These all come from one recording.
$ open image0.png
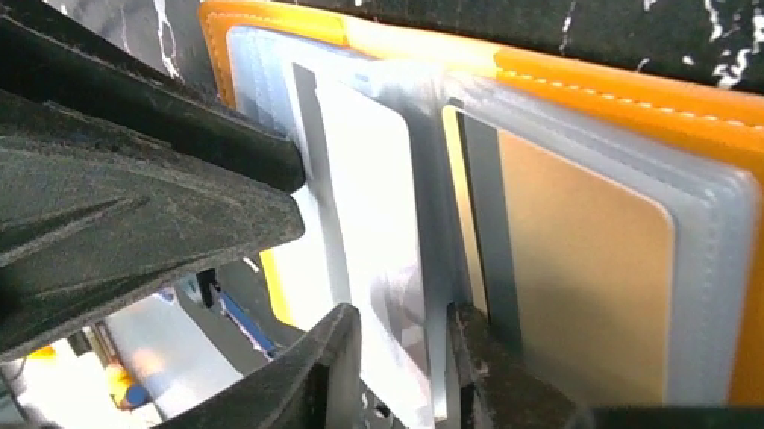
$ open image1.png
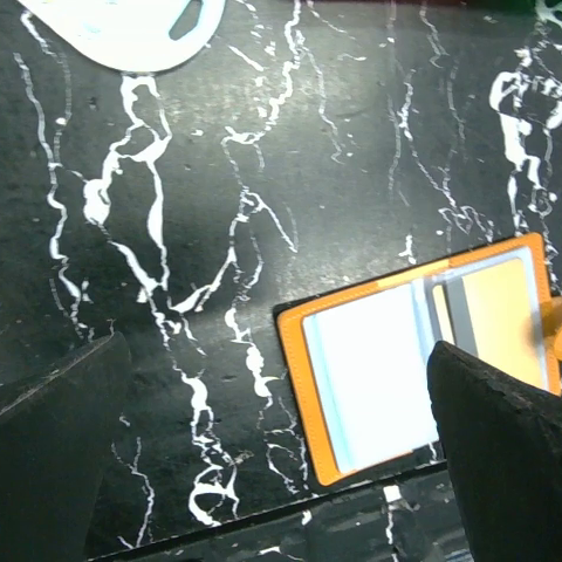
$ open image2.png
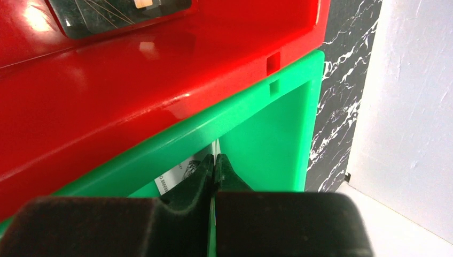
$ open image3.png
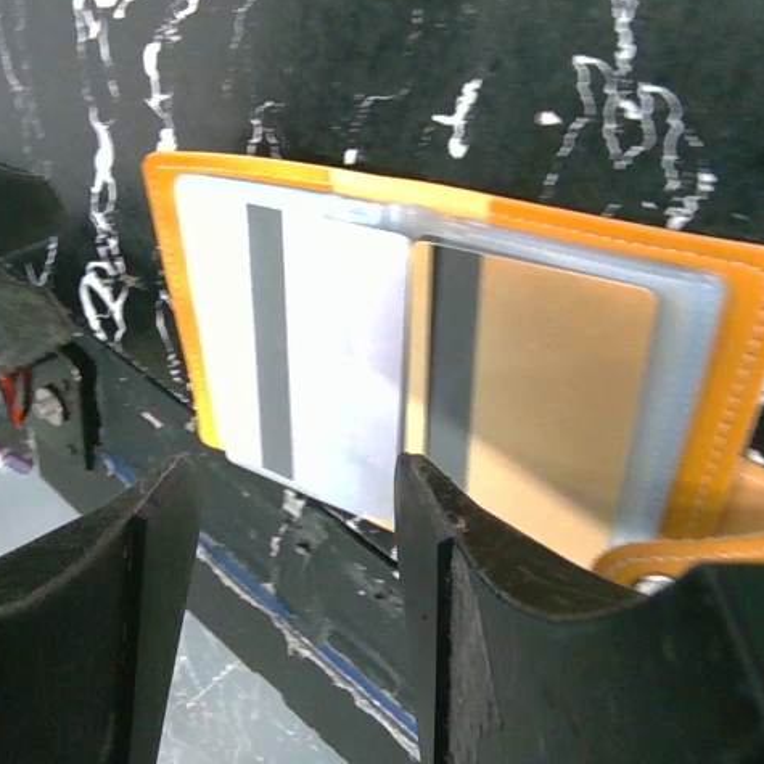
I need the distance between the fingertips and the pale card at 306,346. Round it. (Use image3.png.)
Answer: 5 cm
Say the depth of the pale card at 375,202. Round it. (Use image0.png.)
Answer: 14 cm
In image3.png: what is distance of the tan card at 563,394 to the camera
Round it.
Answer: 15 cm
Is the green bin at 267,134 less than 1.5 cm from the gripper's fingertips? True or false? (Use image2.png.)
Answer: false
